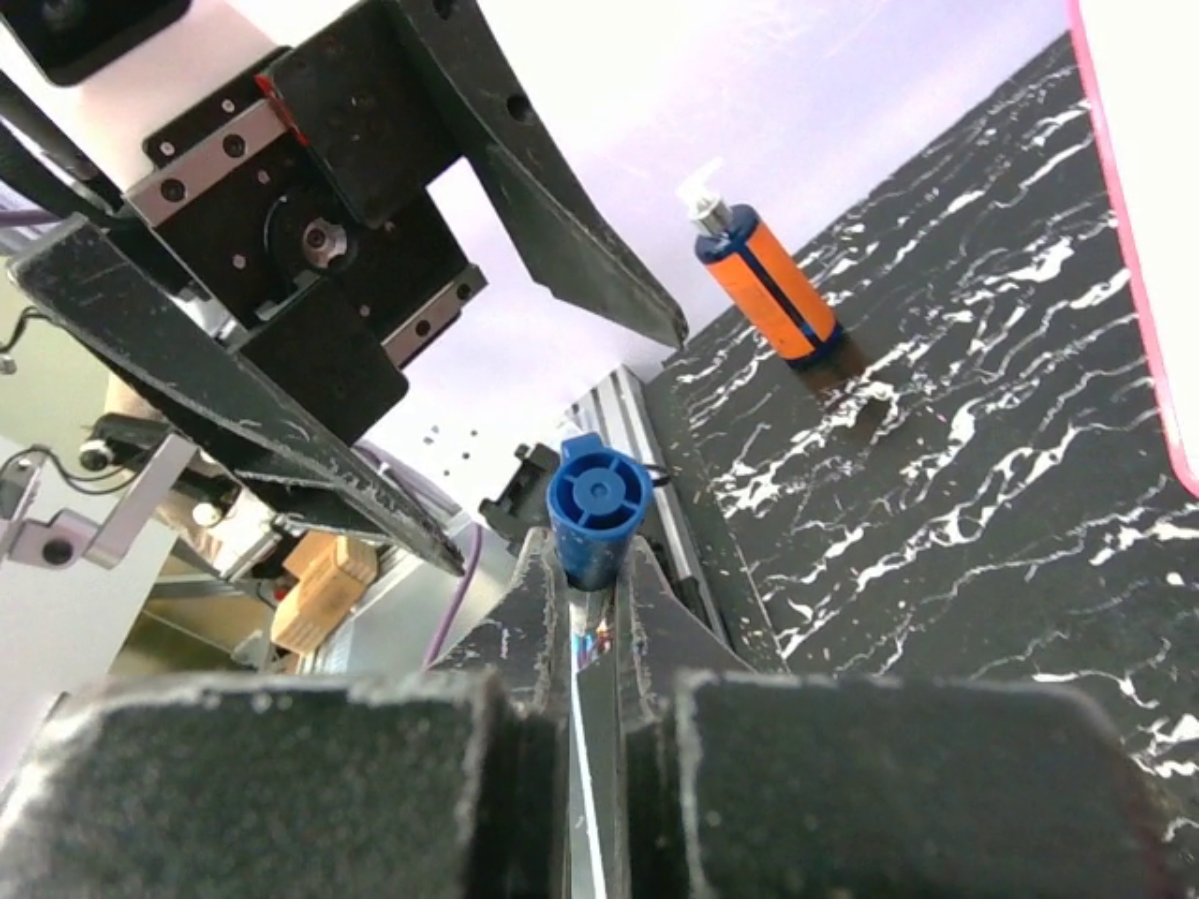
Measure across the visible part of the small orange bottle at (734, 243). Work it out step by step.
True size ≈ 17.9 cm
Edges: (687, 182), (821, 356)
Size in pixels = √((821 - 687)² + (356 - 182)²) = 220 px
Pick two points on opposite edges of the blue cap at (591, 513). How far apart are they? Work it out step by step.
True size ≈ 1.3 cm
Edges: (548, 496), (635, 530)
Size in pixels = √((635 - 548)² + (530 - 496)²) = 93 px
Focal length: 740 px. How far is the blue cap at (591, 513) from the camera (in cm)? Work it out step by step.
Distance = focal length × true size / size in pixels = 740 × 1.3 / 93 = 10.3 cm
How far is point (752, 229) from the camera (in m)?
0.547
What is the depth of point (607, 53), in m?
0.646
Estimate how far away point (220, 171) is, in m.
0.193
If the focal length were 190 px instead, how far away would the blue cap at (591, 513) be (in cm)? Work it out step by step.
Distance = focal length × true size / size in pixels = 190 × 1.3 / 93 = 2.7 cm
